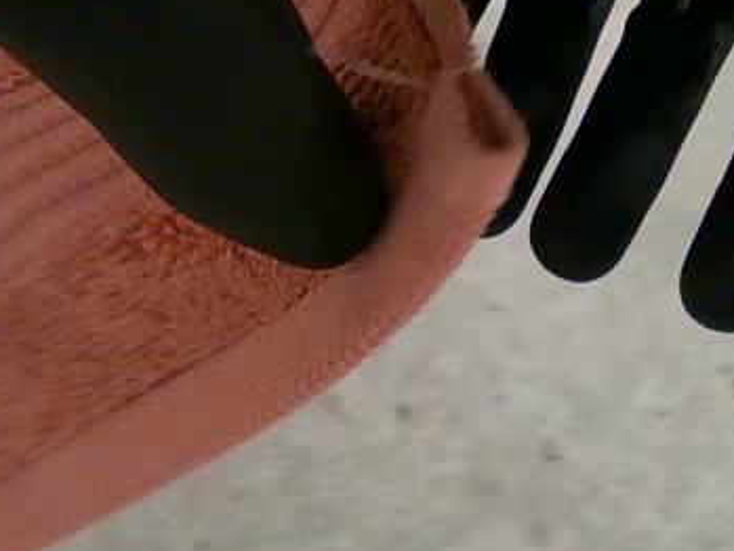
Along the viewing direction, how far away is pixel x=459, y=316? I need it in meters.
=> approx. 0.592 m
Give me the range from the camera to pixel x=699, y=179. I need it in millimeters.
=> approx. 676 mm
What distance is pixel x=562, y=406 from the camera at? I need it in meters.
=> approx. 0.582 m
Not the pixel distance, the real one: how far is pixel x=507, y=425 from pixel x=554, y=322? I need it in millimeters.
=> approx. 88 mm
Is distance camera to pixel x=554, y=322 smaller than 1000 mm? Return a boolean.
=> true
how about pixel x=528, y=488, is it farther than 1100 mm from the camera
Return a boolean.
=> false
